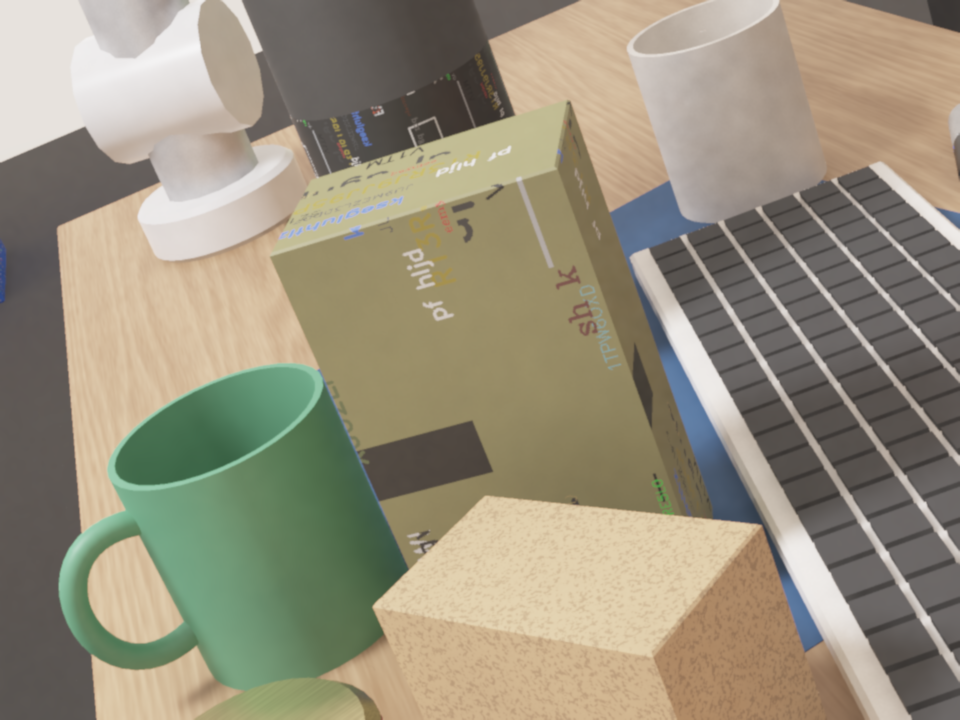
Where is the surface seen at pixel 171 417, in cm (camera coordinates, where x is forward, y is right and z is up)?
(63.2, -11.8, -2.2)

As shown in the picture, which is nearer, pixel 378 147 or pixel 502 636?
pixel 502 636

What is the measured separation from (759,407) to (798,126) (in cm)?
24.5

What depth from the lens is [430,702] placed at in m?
0.482

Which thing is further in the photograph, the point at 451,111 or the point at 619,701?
the point at 451,111

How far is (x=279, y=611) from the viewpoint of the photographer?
0.584 metres

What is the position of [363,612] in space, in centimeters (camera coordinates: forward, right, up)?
(59.9, -4.2, -9.1)

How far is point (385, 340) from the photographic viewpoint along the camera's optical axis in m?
0.514

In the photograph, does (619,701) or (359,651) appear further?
(359,651)

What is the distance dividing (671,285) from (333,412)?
0.689ft

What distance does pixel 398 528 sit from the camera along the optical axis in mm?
545

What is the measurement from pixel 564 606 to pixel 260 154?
2.451 feet

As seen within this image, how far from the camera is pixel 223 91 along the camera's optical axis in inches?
41.54

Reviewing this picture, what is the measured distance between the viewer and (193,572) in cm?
58.2

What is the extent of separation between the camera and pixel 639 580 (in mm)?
435

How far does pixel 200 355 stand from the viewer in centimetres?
93.3

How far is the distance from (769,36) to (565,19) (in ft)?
1.735

